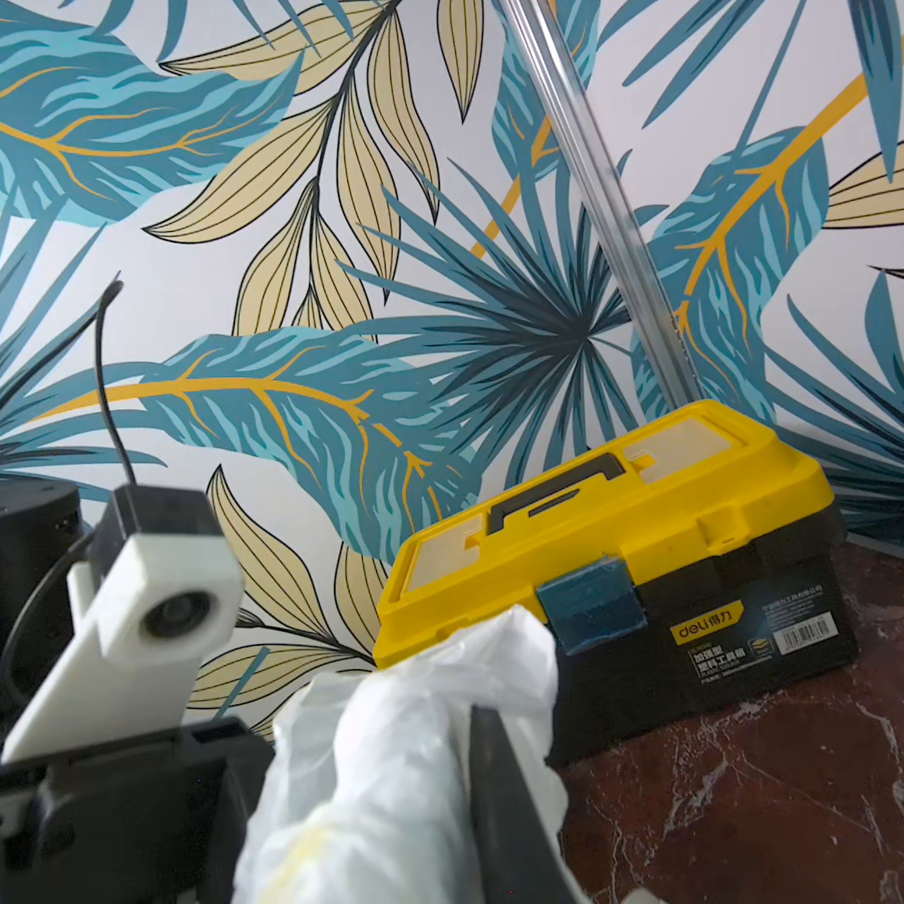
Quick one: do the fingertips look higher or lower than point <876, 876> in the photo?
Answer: higher
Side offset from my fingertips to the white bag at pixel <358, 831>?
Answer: left by 1.1 cm
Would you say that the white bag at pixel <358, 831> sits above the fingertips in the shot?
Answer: no
